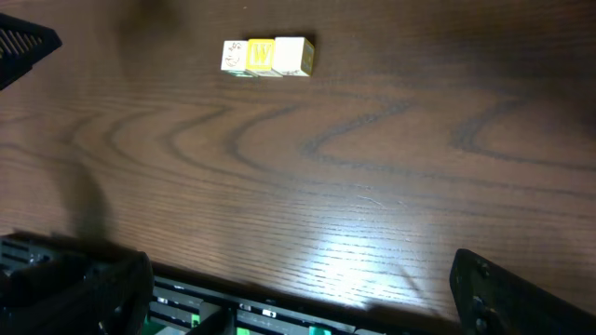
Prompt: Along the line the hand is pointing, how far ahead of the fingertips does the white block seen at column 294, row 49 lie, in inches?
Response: about 8.9 in

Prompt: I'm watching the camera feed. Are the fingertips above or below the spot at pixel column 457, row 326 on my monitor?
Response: above

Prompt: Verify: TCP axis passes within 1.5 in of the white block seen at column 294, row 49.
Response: no

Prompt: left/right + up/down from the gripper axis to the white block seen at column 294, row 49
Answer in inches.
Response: left by 0.1 in / up by 2.1 in

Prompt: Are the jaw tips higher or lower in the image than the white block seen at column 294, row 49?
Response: lower

